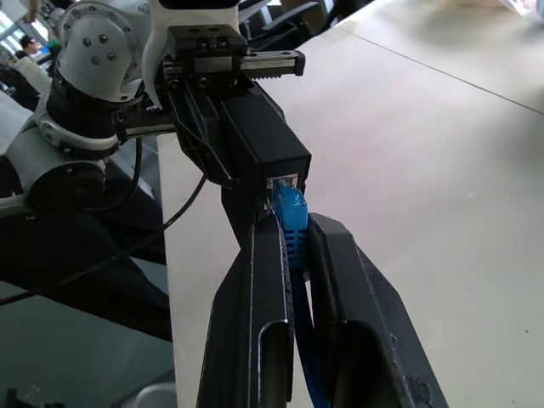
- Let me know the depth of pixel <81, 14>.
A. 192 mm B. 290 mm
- A
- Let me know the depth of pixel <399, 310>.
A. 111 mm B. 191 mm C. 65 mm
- C
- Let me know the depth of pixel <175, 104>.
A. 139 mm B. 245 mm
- A
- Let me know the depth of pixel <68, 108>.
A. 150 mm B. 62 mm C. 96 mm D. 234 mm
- D
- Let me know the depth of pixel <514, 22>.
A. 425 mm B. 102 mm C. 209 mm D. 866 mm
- A
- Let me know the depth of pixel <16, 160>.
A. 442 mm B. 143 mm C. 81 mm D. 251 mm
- D
